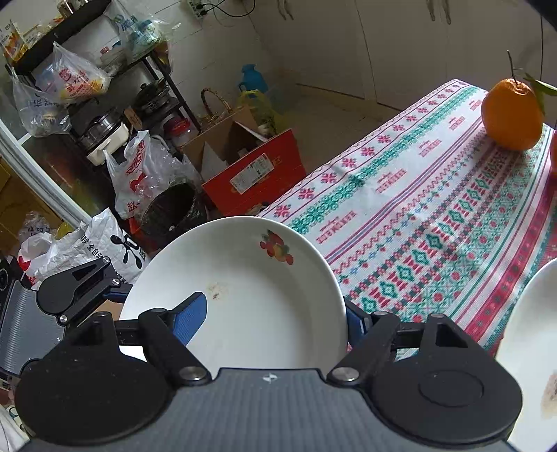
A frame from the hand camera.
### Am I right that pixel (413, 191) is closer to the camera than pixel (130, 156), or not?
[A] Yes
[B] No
A

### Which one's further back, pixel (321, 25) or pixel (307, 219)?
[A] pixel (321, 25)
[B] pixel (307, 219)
A

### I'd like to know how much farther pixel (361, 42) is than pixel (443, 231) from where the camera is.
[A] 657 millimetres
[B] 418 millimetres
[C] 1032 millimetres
A

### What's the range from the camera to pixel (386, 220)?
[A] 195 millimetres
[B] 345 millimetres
A

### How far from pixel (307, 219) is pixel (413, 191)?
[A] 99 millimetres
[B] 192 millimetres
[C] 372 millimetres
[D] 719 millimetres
A

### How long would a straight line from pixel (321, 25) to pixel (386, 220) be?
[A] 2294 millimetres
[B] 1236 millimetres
B

